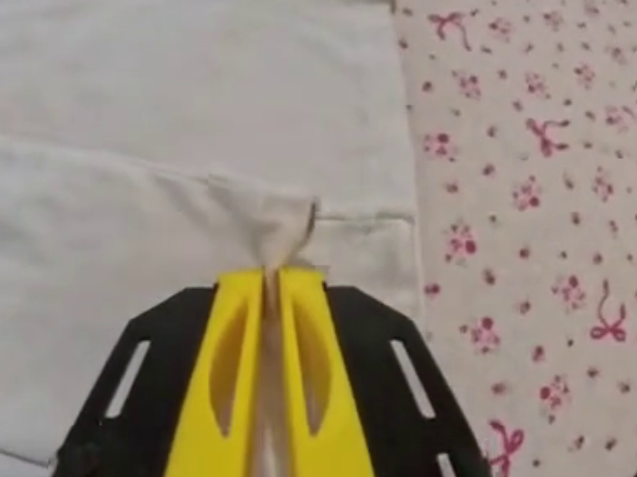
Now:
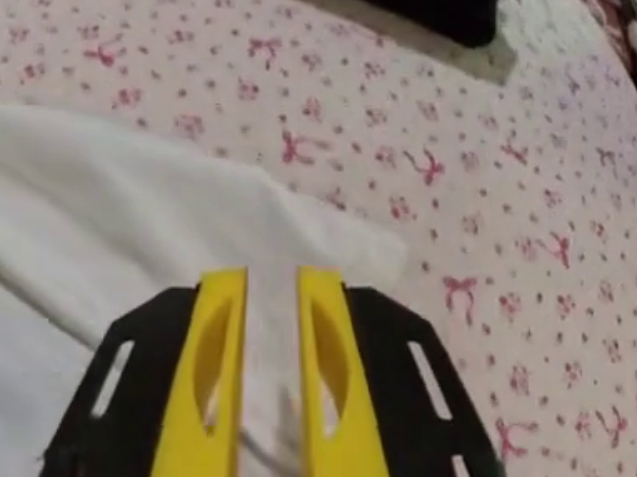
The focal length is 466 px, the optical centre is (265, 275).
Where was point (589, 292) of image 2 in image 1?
[574, 10]
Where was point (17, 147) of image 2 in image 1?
[3, 38]
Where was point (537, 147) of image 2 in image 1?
out of view
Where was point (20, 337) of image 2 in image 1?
[52, 169]
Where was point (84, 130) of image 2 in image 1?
[59, 3]
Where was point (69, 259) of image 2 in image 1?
[78, 95]
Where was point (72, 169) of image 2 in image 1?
[58, 31]
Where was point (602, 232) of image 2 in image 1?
out of view
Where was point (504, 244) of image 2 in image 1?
out of view
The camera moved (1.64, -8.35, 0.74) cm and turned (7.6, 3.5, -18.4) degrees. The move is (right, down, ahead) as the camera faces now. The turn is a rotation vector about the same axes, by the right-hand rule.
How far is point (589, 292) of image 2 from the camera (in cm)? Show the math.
Same point in image 1: (574, 10)
Lens distortion: too large to triangulate
Depth by eye ≈ 26.9 cm
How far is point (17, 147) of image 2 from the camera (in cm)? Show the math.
Same point in image 1: (3, 38)
Lens distortion: too large to triangulate
Depth by eye ≈ 23.8 cm
